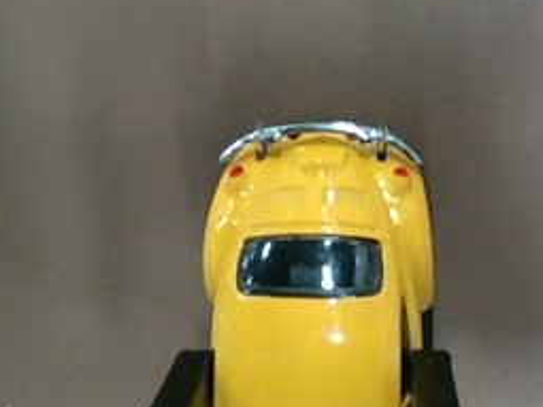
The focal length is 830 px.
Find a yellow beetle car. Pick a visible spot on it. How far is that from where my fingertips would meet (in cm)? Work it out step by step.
Where the fingertips would meet: pixel (310, 396), depth ≈ 16.4 cm
Yellow beetle car: pixel (320, 282), depth ≈ 14.5 cm
Forward = object depth - fingertip depth = 14.5 - 16.4 = -1.9 cm
Right of the fingertips ≈ 0.3 cm
Down from the fingertips ≈ -2.7 cm
Distance = √(forward² + right² + down²) = √((-1.9)² + 0.3² + (-2.7)²) = 3.3 cm
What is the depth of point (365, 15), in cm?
17.0
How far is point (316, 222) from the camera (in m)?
0.148
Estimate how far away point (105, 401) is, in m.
0.189
